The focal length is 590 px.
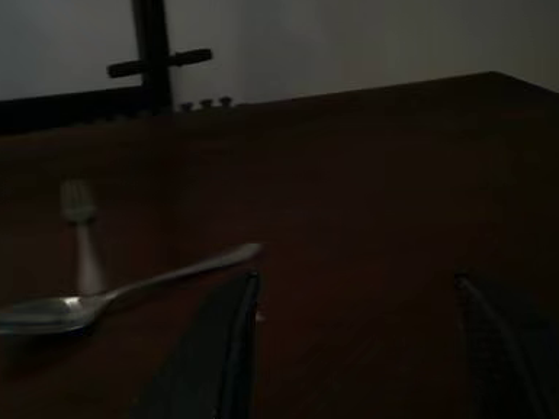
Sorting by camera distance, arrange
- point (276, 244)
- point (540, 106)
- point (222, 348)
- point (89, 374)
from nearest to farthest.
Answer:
point (222, 348), point (89, 374), point (276, 244), point (540, 106)

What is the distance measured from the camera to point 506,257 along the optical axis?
1.327 feet

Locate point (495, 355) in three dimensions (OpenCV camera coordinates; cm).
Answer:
(3.3, 2.2, 8.8)

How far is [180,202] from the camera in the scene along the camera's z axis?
485 millimetres

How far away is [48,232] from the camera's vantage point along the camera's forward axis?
1.446 feet

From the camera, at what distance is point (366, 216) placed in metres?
0.463

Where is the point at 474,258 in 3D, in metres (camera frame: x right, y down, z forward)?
(0.134, 0.034, 0.404)

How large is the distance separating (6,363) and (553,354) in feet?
1.005

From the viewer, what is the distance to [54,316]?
0.337 m

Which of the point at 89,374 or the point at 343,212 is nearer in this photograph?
the point at 89,374

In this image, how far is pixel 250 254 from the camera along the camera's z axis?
41.2cm

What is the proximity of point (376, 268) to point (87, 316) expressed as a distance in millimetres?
184

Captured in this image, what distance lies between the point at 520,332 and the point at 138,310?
0.983 ft

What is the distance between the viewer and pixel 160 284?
1.249 ft

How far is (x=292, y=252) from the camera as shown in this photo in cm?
41.4

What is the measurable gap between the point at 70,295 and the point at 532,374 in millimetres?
338

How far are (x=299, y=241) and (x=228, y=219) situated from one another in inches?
2.51

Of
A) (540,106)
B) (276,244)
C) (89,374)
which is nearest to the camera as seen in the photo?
(89,374)

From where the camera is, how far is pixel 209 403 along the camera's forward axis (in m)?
0.073

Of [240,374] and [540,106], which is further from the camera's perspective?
[540,106]

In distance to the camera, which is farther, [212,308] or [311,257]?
[311,257]

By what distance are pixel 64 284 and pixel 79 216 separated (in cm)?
8.9

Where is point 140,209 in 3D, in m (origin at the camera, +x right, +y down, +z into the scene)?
(-0.111, 0.000, 0.474)
